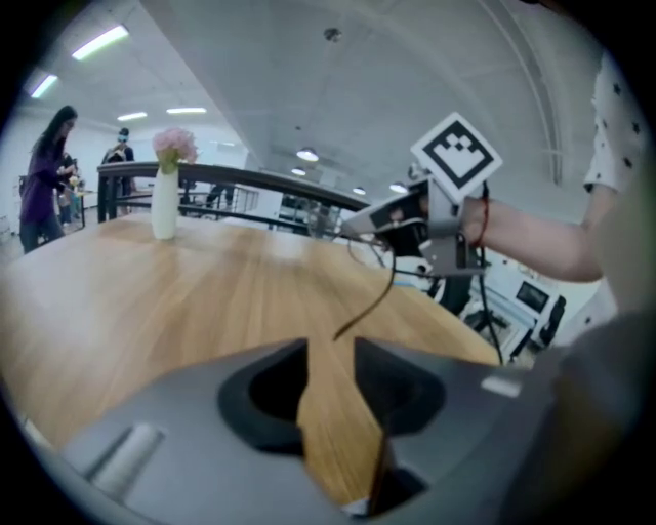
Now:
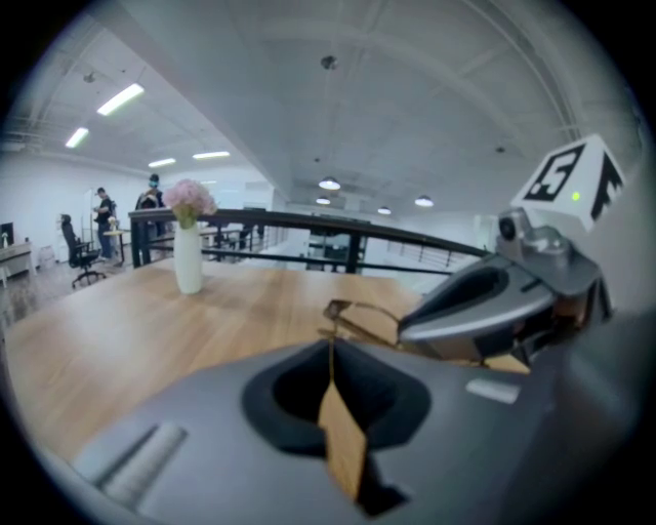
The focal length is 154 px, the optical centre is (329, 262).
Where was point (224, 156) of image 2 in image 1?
[201, 113]
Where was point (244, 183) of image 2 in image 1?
[217, 143]
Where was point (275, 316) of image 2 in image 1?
[245, 258]
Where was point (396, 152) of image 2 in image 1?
[380, 134]
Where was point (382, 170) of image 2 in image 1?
[363, 150]
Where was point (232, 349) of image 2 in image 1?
[206, 277]
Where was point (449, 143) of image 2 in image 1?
hidden
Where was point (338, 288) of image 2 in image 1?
[304, 246]
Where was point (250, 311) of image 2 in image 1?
[223, 253]
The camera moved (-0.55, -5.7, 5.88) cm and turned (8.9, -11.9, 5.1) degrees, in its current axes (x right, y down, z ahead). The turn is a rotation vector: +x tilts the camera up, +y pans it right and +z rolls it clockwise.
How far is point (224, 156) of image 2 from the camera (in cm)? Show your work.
In image 1: (201, 113)
Lens distortion: too large to triangulate
Estimated depth ≈ 328.8 cm
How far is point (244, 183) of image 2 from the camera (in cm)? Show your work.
In image 1: (217, 143)
Lens distortion: too large to triangulate
Estimated depth ≈ 404.7 cm
